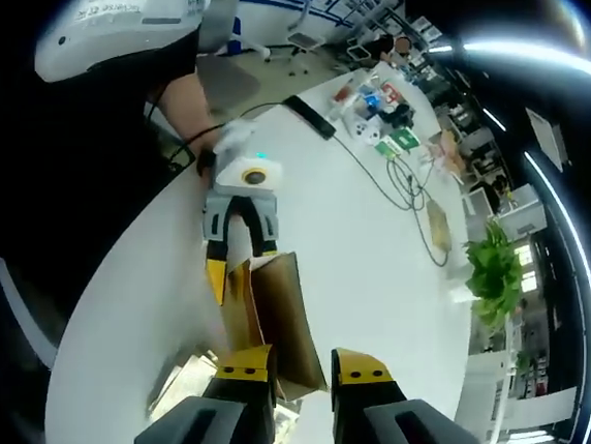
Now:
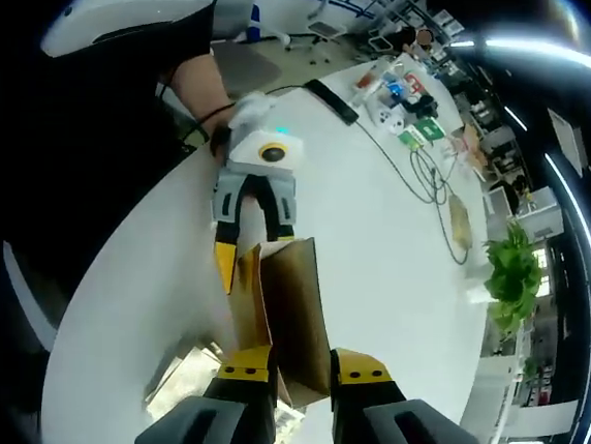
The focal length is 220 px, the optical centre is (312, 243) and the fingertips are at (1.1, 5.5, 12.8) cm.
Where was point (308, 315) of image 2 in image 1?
[294, 323]
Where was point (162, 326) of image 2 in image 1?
[161, 338]
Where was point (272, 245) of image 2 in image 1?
[258, 260]
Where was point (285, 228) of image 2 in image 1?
[269, 243]
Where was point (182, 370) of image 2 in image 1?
[182, 378]
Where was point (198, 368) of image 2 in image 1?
[197, 376]
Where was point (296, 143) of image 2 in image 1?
[275, 167]
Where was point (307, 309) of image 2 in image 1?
[293, 318]
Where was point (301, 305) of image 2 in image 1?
[287, 314]
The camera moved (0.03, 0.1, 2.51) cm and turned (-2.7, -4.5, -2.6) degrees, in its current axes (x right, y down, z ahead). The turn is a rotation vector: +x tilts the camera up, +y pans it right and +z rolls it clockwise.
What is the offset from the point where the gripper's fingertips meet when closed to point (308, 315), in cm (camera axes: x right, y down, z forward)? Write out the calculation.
Match in image 1: (294, 323)
Lens distortion: small
Without the rotation = (294, 323) rotated by (2.7, 4.5, 2.6) degrees = (308, 311)
Parallax in y = 311 - 315 = -4 px, too small to triangulate
Depth by eye ≈ 14.0 cm
Right of the camera = (x - centre x) × depth / focal length = (308 - 312) × 14.0 / 220 = -0.3 cm
Down from the camera = (y - centre y) × depth / focal length = (315 - 243) × 14.0 / 220 = 4.6 cm
From the fingertips = (right, down, depth) - fingertips = (-0.3, 4.6, 14.0) - (1.1, 5.5, 12.8) = (-1.4, -0.9, 1.2) cm
Would the fingertips close on that exact spot? maybe
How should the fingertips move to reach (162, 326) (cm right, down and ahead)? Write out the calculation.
Match in image 1: (161, 338)
Lens distortion: too large to triangulate
Depth by eye ≈ 20.5 cm
Right of the camera ≈ -18.0 cm
Down from the camera ≈ 10.0 cm
From the fingertips = (right, down, depth) - fingertips = (-18.0, 10.0, 20.5) - (1.1, 5.5, 12.8) = (-19.1, 4.5, 7.7) cm
Would the fingertips close on that exact spot? no
